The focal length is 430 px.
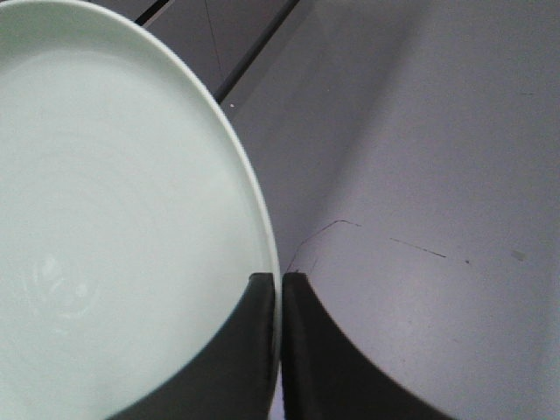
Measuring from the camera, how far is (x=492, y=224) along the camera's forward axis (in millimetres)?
1203

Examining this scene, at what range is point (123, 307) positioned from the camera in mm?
153

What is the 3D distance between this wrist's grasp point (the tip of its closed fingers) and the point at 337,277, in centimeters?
104.6

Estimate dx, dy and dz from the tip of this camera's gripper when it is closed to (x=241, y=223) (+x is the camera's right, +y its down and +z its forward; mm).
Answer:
(-13, -21, 25)

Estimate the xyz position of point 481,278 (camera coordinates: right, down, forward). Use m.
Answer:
(0.512, 0.210, 1.099)

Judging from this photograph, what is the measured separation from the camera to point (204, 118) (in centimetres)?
15.0

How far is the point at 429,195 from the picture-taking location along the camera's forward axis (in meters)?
1.290

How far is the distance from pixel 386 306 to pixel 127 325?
1002 mm

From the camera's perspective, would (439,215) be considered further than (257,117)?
No

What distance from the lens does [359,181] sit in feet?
4.433

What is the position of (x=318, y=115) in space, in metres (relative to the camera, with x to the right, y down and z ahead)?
(0.142, -0.294, 1.572)

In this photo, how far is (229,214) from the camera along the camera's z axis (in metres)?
0.146

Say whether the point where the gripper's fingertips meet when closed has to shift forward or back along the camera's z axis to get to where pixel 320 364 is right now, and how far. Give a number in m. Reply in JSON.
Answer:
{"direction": "back", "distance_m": 0.047}

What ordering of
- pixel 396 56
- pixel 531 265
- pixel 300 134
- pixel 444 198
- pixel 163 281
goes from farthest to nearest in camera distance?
pixel 396 56 → pixel 300 134 → pixel 444 198 → pixel 531 265 → pixel 163 281

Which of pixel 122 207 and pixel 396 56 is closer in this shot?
pixel 122 207

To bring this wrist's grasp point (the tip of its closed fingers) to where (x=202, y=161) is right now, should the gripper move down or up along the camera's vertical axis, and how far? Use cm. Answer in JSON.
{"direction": "up", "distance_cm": 4.2}

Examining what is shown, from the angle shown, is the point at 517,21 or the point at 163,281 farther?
the point at 517,21

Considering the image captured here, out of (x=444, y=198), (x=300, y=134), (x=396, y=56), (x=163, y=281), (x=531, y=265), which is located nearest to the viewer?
(x=163, y=281)

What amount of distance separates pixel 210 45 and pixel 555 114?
45.89 inches

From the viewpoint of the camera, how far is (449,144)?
1416 millimetres

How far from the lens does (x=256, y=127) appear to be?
1.560 metres

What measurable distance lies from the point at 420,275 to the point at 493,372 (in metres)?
0.268

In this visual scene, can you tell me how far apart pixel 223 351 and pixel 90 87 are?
0.121m

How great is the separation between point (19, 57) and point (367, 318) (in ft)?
3.326

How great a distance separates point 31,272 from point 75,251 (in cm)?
2.0

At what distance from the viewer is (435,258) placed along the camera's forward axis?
45.20 inches

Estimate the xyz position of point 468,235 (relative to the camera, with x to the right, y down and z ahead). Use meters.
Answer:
(0.517, 0.110, 1.185)
